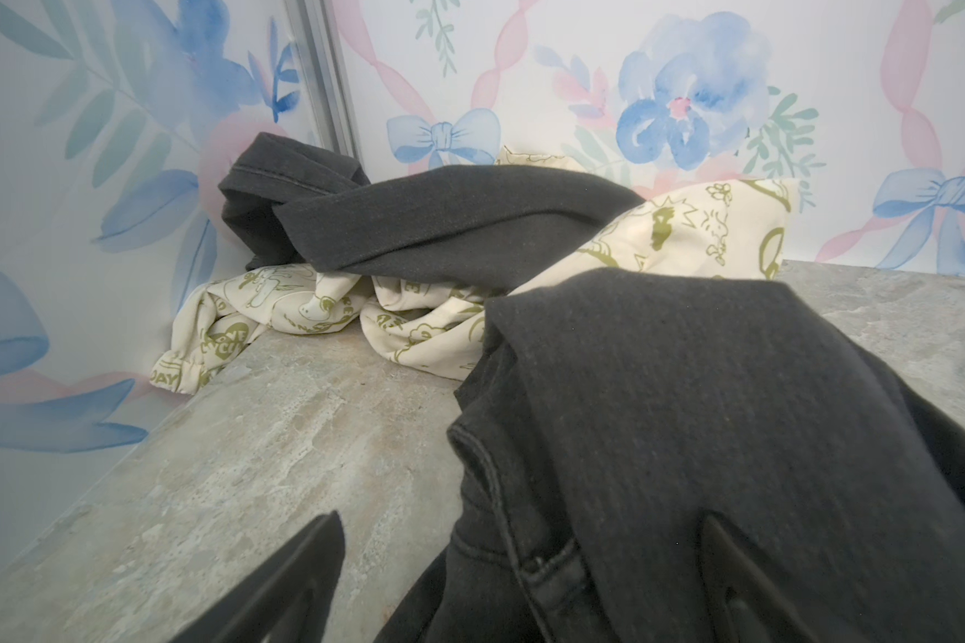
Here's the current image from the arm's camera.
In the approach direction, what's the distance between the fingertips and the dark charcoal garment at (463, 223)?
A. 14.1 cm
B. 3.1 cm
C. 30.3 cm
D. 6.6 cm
A.
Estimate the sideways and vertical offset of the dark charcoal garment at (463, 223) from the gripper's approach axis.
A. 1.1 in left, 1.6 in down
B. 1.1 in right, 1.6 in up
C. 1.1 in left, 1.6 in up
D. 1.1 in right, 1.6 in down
C.
